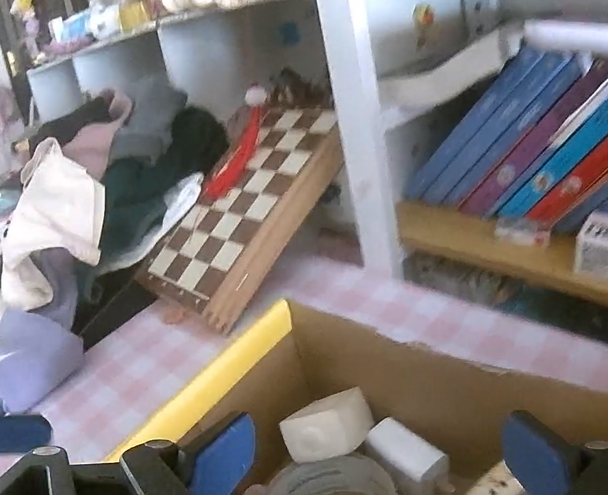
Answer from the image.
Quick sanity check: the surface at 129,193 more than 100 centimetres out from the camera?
No

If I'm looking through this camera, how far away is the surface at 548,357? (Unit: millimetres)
~383 millimetres

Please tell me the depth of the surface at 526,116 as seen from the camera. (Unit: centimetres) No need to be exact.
~44 centimetres

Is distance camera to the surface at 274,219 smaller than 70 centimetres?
Yes

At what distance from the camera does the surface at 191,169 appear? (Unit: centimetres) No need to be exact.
~66 centimetres

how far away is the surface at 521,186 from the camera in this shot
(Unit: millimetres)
~470 millimetres

